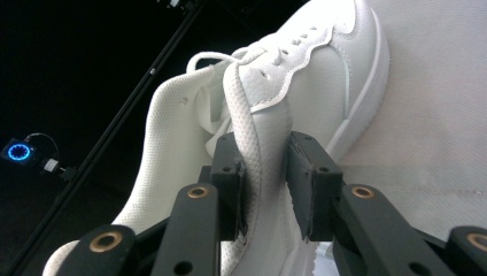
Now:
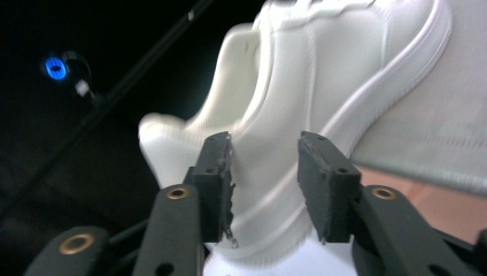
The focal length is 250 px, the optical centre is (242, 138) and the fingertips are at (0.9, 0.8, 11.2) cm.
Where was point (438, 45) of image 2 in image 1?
[385, 77]
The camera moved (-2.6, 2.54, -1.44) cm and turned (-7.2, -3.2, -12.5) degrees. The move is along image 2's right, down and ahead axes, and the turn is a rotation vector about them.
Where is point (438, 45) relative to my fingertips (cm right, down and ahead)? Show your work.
In image 1: (385, 77)
Lens distortion: small
With the camera's turn undone = (385, 77) rotated by (7.2, 3.2, 12.5) degrees = (423, 77)
Shift in y = 77 - 45 = 32 px
Pixels from centre = 77 - 138 = -61 px
Depth = (focal length * move down - pixels from centre * move ahead) / shift = (250 * 2.54 - (-61) * (-1.44)) / 32 = (635 - 87.84) / 32 = 547.16 / 32 = 17.1 cm
Right of the camera = (x - centre x) * depth / focal length = (438 - 242) * 17.1 / 250 = 13.4 cm
Down from the camera = (y - centre y) * depth / focal length = (45 - 138) * 17.1 / 250 = -6.4 cm
Offset = (right, down, depth) - fingertips = (13.4, -6.4, 17.1) - (0.9, 0.8, 11.2) = (12.5, -7.2, 5.9) cm
Between the fingers? no
